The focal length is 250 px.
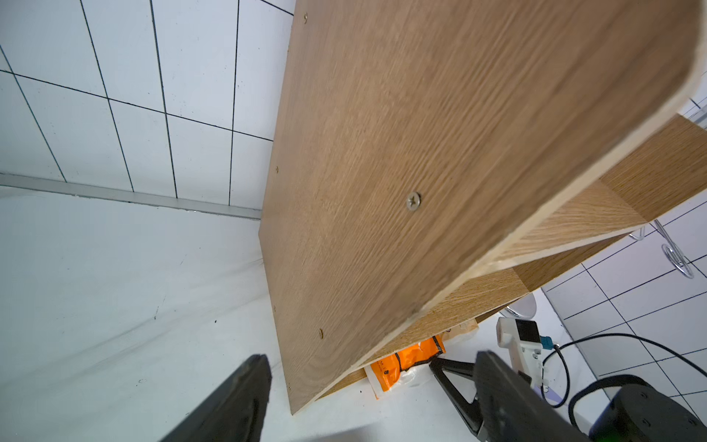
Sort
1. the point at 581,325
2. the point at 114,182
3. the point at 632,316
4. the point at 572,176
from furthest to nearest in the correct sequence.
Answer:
1. the point at 581,325
2. the point at 632,316
3. the point at 114,182
4. the point at 572,176

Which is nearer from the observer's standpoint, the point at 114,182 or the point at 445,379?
the point at 445,379

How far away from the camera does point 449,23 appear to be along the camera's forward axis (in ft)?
0.311

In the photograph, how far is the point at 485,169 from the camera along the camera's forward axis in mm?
84

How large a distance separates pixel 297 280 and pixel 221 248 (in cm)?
20.4

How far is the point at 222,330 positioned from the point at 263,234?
140 mm

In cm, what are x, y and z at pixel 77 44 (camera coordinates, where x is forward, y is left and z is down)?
(26.7, 30.7, -17.8)

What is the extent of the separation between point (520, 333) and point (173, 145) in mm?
522

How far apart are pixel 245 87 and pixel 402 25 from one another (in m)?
0.290

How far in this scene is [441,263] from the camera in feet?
0.329

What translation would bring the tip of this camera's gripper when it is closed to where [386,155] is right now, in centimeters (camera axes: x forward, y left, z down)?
(3.4, -1.3, -8.2)

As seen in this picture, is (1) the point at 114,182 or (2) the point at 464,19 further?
(1) the point at 114,182

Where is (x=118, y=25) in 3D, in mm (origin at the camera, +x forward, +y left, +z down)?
(263, 260, -195)

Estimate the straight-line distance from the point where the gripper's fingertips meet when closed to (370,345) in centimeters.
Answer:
5.6

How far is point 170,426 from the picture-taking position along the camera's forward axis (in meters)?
0.254

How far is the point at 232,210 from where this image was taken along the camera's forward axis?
0.445 meters

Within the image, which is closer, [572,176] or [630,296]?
[572,176]

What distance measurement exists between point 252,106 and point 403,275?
340mm

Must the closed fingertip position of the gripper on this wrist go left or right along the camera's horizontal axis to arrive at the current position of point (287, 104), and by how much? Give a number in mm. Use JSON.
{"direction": "left", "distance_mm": 82}

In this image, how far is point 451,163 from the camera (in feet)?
0.312

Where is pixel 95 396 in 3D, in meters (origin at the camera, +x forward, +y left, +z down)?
(0.246, 0.266, 0.163)

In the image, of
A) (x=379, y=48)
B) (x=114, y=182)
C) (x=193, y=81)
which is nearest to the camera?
(x=379, y=48)

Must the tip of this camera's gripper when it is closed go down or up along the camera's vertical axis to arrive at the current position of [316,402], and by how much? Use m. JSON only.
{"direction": "down", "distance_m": 0.166}

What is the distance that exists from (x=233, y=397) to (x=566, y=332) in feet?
2.673

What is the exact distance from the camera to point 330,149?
187 mm

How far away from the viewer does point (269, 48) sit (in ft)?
1.007

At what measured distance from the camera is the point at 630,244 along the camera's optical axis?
59.8 centimetres
